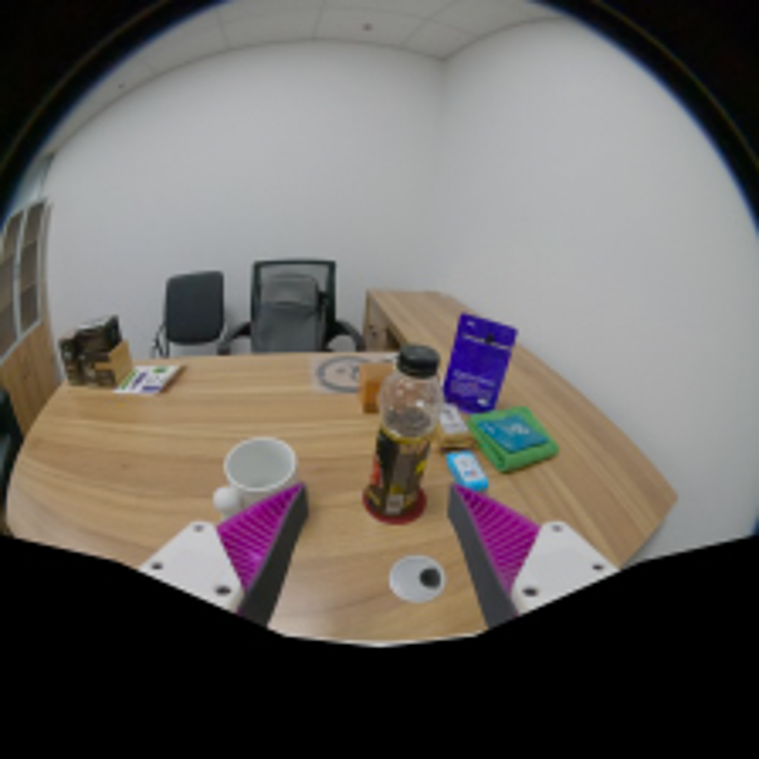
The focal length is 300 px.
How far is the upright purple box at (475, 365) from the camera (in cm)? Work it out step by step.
Physical size: about 10.7 cm
Edges: (452, 359), (502, 372)
Size in the image = sqrt((502 - 452)^2 + (372 - 359)^2) = 52 px
Depth = focal length * physical size / size in the image = 300 * 10.7 / 52 = 61.7 cm
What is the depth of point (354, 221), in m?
1.613
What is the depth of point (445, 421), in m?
0.527
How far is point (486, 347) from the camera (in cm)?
56.9
